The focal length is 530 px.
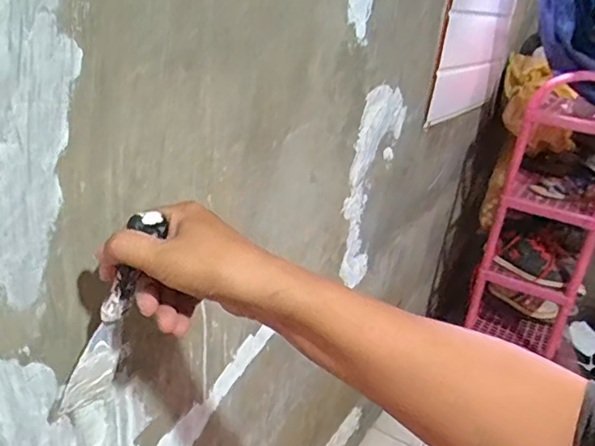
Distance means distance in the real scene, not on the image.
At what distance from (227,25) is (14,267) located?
0.917 ft

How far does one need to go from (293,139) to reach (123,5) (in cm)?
29.8

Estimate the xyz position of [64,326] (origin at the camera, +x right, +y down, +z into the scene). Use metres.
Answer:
(-0.189, 0.084, 0.424)

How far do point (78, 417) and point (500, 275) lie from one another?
1096 millimetres

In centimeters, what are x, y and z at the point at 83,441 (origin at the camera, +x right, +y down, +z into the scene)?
(-19.7, 20.2, 48.3)

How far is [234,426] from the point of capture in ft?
2.438

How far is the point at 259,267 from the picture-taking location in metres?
0.362

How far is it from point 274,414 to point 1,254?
1.970 ft

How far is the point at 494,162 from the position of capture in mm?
1409

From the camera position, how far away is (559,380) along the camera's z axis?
14.41 inches

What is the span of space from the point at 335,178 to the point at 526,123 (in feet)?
2.202

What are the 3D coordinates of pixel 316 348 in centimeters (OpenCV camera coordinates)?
(1.3, 8.8, 37.1)

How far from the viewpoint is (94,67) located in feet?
1.245

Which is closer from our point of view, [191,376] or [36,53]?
[36,53]

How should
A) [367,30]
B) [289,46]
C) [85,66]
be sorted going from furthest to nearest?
[367,30]
[289,46]
[85,66]

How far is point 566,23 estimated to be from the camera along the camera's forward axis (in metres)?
1.045

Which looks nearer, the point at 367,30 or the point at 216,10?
the point at 216,10

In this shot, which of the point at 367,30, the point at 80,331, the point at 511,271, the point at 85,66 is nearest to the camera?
the point at 85,66

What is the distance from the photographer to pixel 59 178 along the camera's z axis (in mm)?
380

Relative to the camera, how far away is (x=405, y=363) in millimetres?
357

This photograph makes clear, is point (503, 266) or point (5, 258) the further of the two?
point (503, 266)

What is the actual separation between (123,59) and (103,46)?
0.79 inches

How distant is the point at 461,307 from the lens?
1.587 metres
